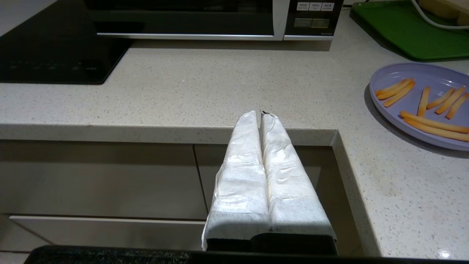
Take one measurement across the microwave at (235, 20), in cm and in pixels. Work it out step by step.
True size ≈ 47.6 cm
Endpoints: (92, 20), (337, 20)
Size in the image = 337 - 92 = 245 px
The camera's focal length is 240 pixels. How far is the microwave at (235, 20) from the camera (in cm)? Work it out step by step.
Distance from the camera = focal length · true size / size in the image = 240 · 47.6 / 245 = 46.6 cm
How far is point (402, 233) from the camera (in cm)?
23.5
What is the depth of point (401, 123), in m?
0.307
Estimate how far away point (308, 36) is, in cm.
46.1
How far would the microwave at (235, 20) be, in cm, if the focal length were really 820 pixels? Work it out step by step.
Distance from the camera = focal length · true size / size in the image = 820 · 47.6 / 245 = 159.3 cm
